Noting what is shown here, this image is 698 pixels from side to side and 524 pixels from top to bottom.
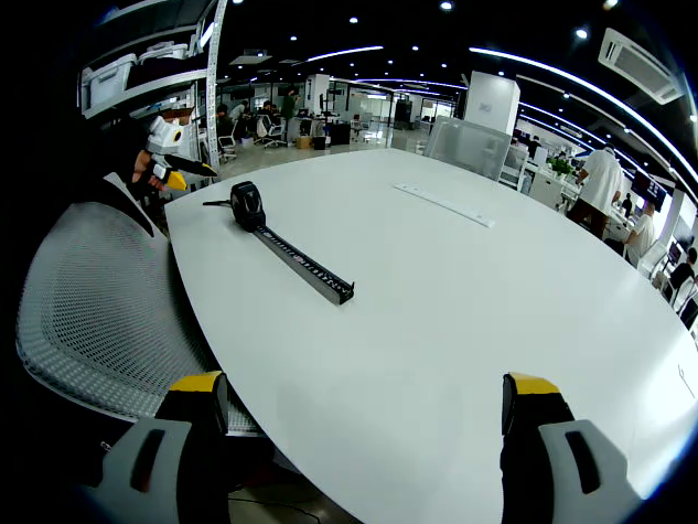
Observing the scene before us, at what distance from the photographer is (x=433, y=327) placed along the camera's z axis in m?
0.269

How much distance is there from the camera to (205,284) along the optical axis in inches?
12.07

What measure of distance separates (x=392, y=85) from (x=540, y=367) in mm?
7484

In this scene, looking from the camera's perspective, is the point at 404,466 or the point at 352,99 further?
the point at 352,99

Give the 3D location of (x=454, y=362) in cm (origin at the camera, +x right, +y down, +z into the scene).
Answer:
(11.9, 11.3, 22.8)

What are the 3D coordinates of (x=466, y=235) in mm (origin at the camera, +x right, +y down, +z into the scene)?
(256, -59, 462)

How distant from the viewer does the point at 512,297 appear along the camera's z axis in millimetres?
314

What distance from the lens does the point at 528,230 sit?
1.756ft

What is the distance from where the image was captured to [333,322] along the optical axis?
0.885 feet

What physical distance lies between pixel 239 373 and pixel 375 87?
7.157 meters

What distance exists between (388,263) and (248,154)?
15.940ft

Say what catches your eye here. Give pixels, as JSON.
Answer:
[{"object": "mesh chair seat", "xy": [97, 317]}]

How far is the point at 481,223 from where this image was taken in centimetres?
52.2

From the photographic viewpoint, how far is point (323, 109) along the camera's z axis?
204.56 inches

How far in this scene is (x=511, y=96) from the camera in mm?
2992

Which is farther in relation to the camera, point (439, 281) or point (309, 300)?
point (439, 281)

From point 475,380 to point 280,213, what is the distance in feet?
1.528

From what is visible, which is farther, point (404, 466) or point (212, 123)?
point (212, 123)
